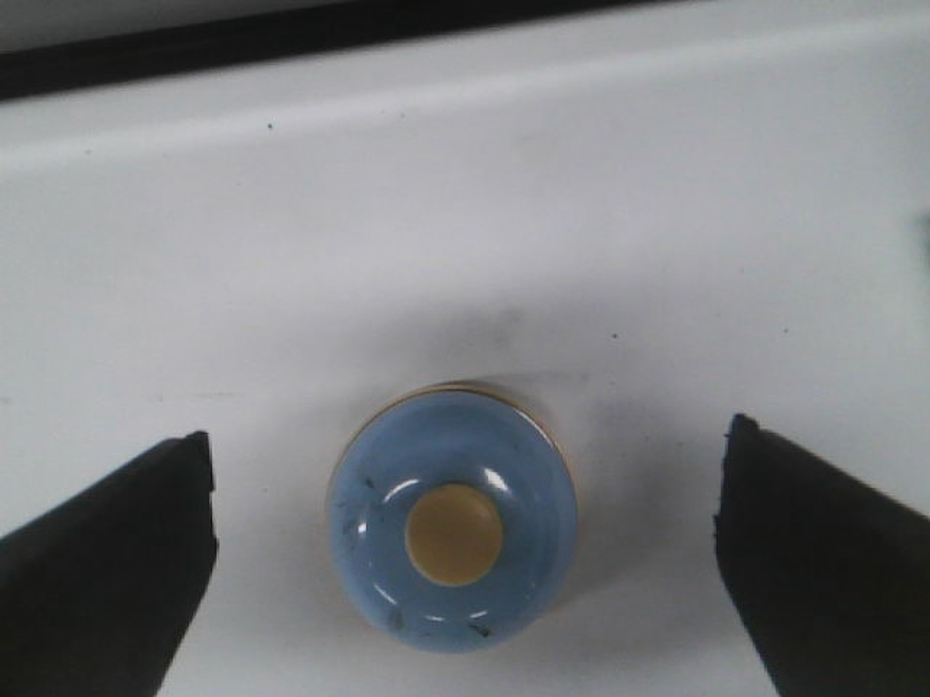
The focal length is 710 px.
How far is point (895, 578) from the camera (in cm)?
6.9
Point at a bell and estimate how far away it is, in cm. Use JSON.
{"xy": [454, 520], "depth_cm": 15.2}
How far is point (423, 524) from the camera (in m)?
0.152
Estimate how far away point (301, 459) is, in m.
0.194
